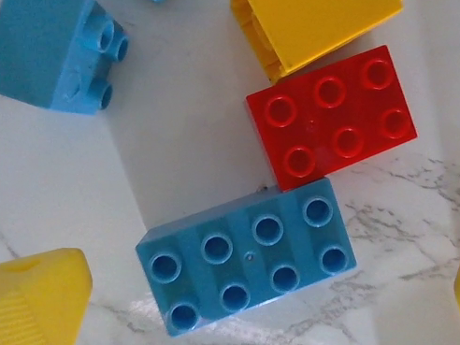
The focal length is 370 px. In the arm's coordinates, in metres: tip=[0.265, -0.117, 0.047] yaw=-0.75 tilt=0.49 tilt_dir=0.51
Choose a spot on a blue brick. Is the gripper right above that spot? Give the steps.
Blue brick: at (229, 258)
Going straight down, the gripper lands at: (264, 250)
Offset right in the picture: about -0.010 m
Offset up in the picture: about -0.002 m
Picture right, in the arm's axes = (cos(yaw), sin(yaw)) = (cos(-0.75), sin(-0.75)) = (0.732, -0.682)
Picture up, in the arm's axes = (-sin(yaw), cos(yaw)) = (0.682, 0.732)
Move = offset right * picture right + offset up * picture up = -0.010 * (0.732, -0.682) + (-0.002) * (0.682, 0.732) = (-0.009, 0.005) m
Goal = tip + move = (0.265, -0.117) + (-0.009, 0.005) = (0.256, -0.112) m
Distance to move = sqrt((-0.009)^2 + 0.005^2) = 0.010 m
Lined up (within 0.02 m)? 0.010 < 0.02, so yes
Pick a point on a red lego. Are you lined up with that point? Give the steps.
Red lego: at (329, 118)
Going straight down, the gripper lands at: (264, 250)
Offset right in the picture: about 0.020 m
Offset up in the picture: about 0.040 m
Picture right, in the arm's axes = (cos(yaw), sin(yaw)) = (cos(-0.75), sin(-0.75)) = (0.732, -0.682)
Picture up, in the arm's axes = (-sin(yaw), cos(yaw)) = (0.682, 0.732)
Move = offset right * picture right + offset up * picture up = 0.020 * (0.732, -0.682) + 0.040 * (0.682, 0.732) = (0.042, 0.016) m
Goal = tip + move = (0.265, -0.117) + (0.042, 0.016) = (0.307, -0.101) m
Distance to move = sqrt(0.042^2 + 0.016^2) = 0.045 m
Lined up (within 0.02 m)? 0.045 >= 0.02, so no
